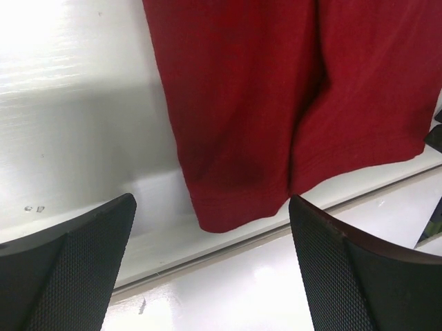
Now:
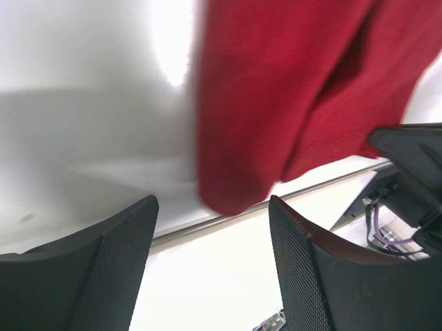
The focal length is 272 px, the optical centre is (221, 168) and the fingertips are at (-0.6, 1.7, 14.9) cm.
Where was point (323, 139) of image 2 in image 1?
[326, 150]
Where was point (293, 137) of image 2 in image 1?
[286, 151]
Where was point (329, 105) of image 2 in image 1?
[315, 118]
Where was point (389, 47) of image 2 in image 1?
[360, 57]
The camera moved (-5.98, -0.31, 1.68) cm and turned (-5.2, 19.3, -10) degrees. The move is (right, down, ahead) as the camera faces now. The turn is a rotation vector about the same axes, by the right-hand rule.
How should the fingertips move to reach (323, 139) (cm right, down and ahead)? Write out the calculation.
Same point in image 1: (326, 150)
Lens distortion: small
Corrected for the turn = (326, 150) rotated by (5.2, -19.3, 10) degrees = (234, 137)
Disparity in x = 234 - 323 = -89 px
Pixels from centre = 234 - 221 = 13 px
Depth = (focal length * move right - pixels from centre * move ahead) / disparity = (272 * (-5.98) - 13 * 1.68) / (-89) = (-1626.56 - 21.84) / (-89) = -1648.4 / (-89) = 18.5 cm
Right of the camera = (x - centre x) * depth / focal length = (323 - 221) * 18.5 / 272 = 6.9 cm
Down from the camera = (y - centre y) * depth / focal length = (139 - 168) * 18.5 / 272 = -2.0 cm
From the fingertips = (right, down, depth) - fingertips = (6.9, -2.0, 18.5) - (-0.6, 1.7, 14.9) = (7.5, -3.7, 3.6) cm
Between the fingers? no
